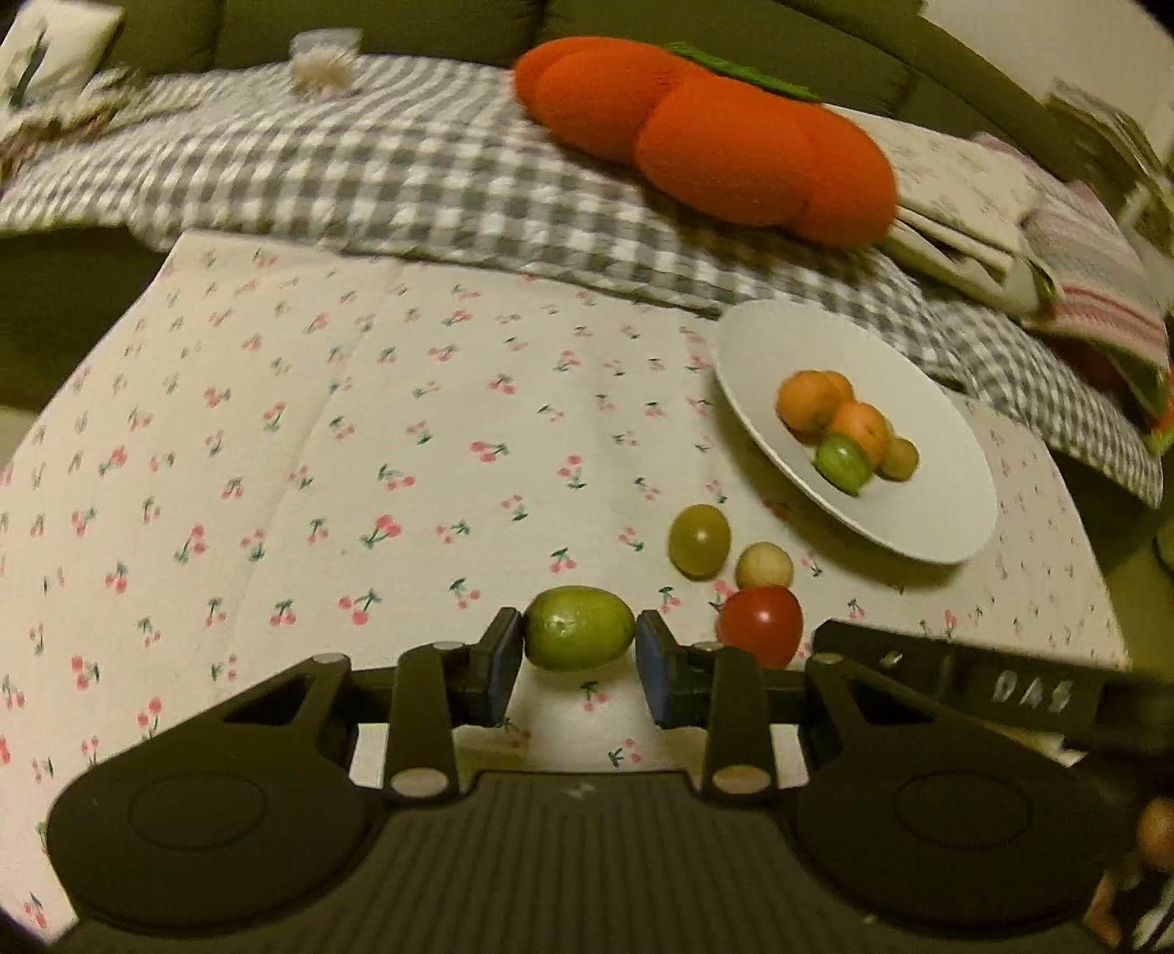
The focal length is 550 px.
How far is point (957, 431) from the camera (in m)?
0.319
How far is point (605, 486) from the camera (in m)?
0.257
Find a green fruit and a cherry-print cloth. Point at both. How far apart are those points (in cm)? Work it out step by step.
Green fruit: pixel (580, 639), depth ≈ 14.9 cm
Cherry-print cloth: pixel (309, 456), depth ≈ 23.3 cm
Offset in the image plane ≈ 13.9 cm
Depth offset = 23.3 - 14.9 = 8.4 cm
Total distance = √(offset in the image plane² + depth offset²) = √(13.9² + 8.4²) = 16.2 cm
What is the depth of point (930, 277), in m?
0.539
